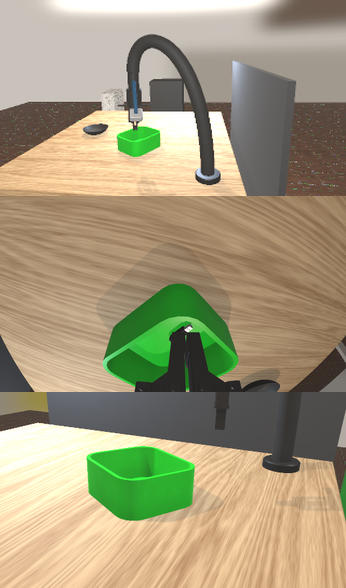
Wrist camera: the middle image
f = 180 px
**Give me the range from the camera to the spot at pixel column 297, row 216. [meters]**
approximately 0.192 meters

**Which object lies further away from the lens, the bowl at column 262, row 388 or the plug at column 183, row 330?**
the bowl

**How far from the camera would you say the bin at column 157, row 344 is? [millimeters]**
approximately 315 millimeters

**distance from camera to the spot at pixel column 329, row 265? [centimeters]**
approximately 23.2 centimeters

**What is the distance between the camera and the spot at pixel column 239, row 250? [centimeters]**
approximately 22.3 centimeters

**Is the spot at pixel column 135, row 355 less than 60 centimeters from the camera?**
yes

